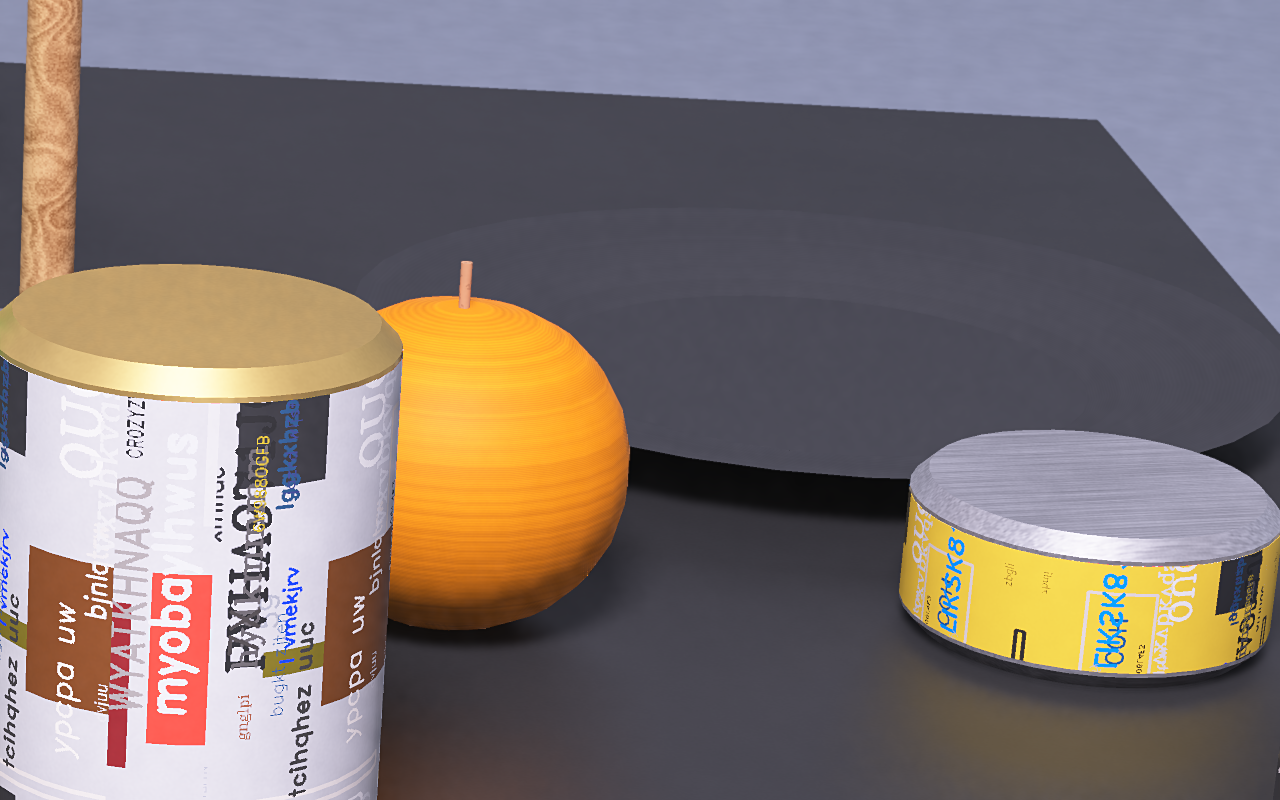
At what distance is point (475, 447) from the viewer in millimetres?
833

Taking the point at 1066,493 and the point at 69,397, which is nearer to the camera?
the point at 69,397

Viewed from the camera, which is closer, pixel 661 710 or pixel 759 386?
pixel 661 710

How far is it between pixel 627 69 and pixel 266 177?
136.29 inches

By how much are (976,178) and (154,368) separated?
675 millimetres

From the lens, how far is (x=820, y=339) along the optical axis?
3.614 feet

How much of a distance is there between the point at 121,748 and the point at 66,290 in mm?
85

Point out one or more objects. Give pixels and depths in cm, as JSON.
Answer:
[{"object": "can", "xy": [1090, 558], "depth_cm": 85.6}]

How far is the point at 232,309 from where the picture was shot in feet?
2.326

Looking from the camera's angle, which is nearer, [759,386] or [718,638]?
[718,638]

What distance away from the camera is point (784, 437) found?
101.2cm

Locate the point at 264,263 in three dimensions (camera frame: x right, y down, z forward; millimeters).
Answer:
(-110, -40, 1150)

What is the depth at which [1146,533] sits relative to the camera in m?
0.862

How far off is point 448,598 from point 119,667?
0.549ft

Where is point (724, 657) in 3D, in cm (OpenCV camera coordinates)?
(1.9, 5.7, 86.9)

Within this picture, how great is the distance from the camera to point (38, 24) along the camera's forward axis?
0.869m

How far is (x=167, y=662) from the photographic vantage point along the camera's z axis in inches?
26.96

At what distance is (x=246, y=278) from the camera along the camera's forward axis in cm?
72.9
